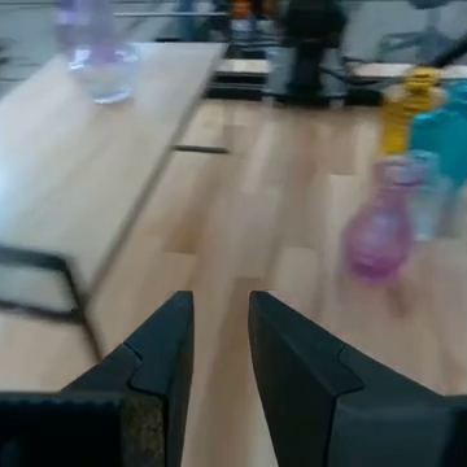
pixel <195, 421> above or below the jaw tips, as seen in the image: below
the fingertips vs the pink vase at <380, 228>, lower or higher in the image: lower
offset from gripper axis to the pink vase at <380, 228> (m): right 0.157 and down 0.062
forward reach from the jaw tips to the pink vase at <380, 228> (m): 0.249
